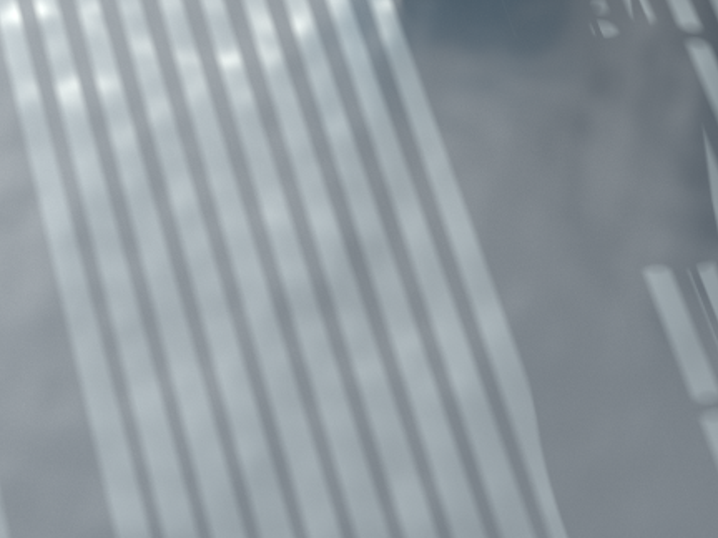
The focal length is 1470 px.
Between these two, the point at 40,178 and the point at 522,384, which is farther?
the point at 40,178

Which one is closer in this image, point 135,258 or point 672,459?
point 672,459

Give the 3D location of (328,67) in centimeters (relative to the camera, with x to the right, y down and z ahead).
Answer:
(-7, -44, 322)

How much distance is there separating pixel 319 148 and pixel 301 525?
80 centimetres

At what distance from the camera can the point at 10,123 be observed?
3.23 m

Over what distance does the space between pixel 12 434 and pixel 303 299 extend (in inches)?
25.3

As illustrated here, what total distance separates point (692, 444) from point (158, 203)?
121 cm

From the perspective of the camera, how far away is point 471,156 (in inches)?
123

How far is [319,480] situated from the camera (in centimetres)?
293

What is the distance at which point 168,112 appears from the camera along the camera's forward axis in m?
3.21

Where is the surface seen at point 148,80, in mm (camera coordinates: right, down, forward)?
(-461, -414, 3234)

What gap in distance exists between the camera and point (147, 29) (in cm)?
328

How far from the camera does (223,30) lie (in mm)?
3262

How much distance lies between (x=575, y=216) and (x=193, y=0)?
3.23 ft

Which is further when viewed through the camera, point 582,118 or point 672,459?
point 582,118

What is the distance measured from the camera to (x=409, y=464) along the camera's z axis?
2922 mm

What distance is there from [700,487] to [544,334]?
1.40 feet

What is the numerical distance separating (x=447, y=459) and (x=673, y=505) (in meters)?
0.45

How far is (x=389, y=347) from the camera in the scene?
3001mm

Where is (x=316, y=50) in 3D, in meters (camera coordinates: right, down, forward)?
(-0.09, -0.48, 3.23)

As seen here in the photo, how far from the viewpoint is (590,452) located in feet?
9.53
